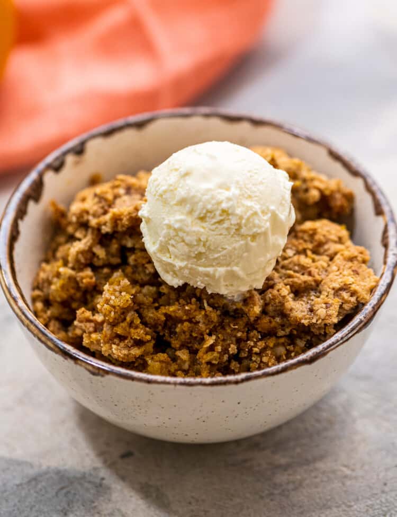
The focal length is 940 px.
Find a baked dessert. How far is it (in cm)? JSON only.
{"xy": [188, 316], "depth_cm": 29.8}
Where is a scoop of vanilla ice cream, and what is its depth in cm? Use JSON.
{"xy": [216, 218], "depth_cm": 29.1}
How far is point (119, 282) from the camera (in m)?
0.305
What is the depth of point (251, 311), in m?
0.297
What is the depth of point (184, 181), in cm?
29.4
